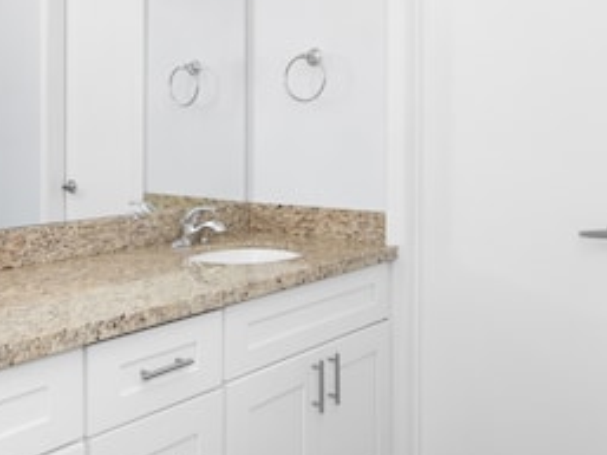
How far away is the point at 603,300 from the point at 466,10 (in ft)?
3.00

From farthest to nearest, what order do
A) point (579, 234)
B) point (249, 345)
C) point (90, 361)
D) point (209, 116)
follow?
1. point (209, 116)
2. point (579, 234)
3. point (249, 345)
4. point (90, 361)

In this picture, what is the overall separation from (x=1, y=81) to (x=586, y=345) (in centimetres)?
176

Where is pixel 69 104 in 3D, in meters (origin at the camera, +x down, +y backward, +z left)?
(-0.36, -2.04, 0.69)

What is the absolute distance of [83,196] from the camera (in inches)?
83.4

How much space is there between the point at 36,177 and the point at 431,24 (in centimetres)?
131

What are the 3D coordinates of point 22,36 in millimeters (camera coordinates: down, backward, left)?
(-523, -1864, 774)

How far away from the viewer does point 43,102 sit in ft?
6.43

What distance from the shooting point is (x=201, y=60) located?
8.21 feet

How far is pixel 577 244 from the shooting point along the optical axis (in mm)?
2161

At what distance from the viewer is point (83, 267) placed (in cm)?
194

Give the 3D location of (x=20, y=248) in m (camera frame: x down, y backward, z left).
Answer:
(0.06, -1.90, 0.77)

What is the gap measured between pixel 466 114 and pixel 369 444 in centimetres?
104

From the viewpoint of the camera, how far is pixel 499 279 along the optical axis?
90.8 inches

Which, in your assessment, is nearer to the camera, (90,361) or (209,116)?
(90,361)

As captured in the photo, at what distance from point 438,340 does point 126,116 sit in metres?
1.22

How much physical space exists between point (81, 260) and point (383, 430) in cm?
108

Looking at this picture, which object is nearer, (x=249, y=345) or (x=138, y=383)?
(x=138, y=383)

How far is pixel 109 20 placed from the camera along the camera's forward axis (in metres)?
2.13

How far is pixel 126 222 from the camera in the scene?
225cm

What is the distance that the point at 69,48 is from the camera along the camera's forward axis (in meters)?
2.02

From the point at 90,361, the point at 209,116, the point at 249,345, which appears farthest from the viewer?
the point at 209,116
